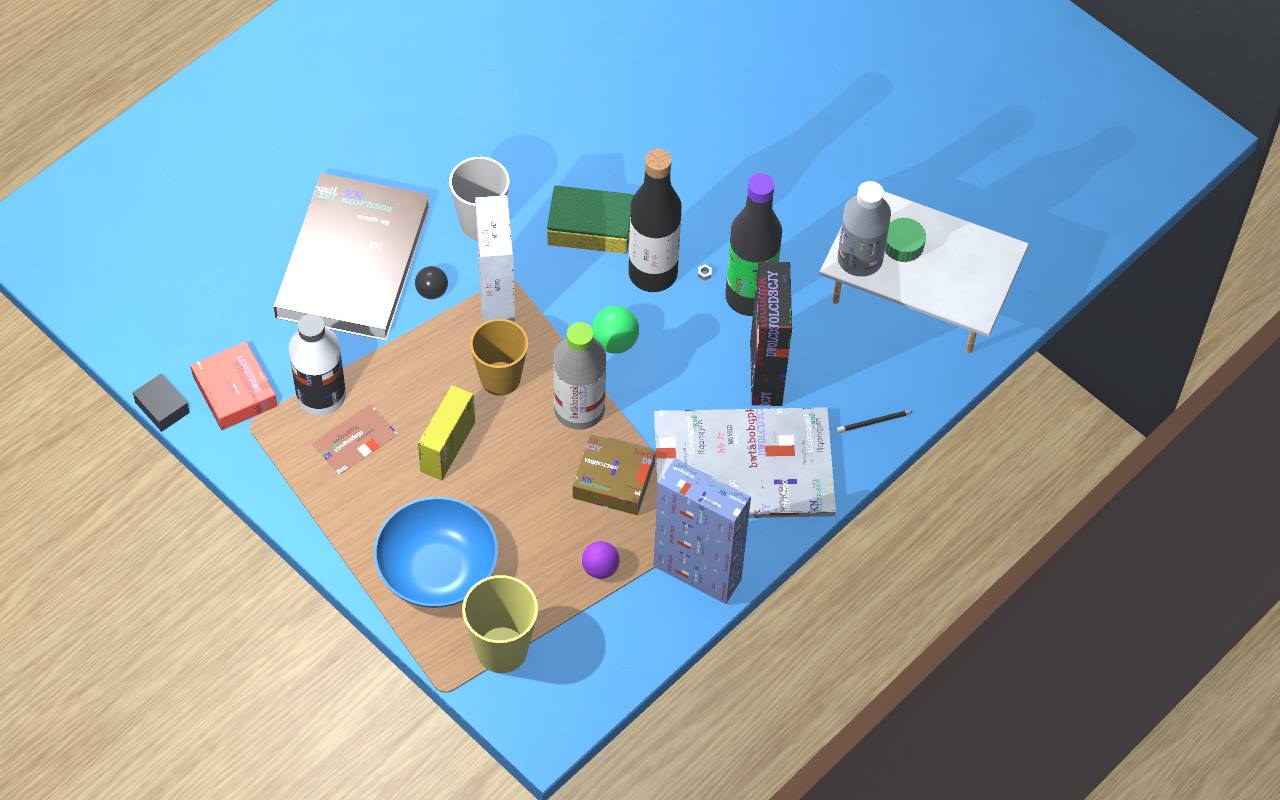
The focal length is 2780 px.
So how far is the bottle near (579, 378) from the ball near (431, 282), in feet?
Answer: 1 ft
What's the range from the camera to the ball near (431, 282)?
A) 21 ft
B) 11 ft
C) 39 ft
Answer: B
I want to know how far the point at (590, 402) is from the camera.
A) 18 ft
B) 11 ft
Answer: B
